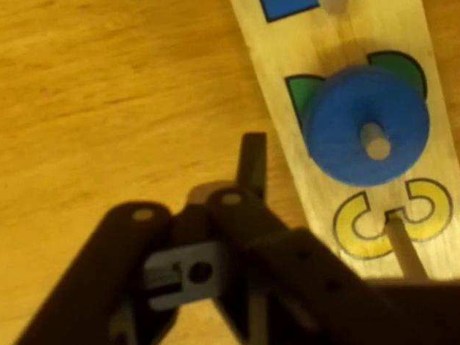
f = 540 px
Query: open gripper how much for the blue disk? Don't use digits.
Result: four centimetres
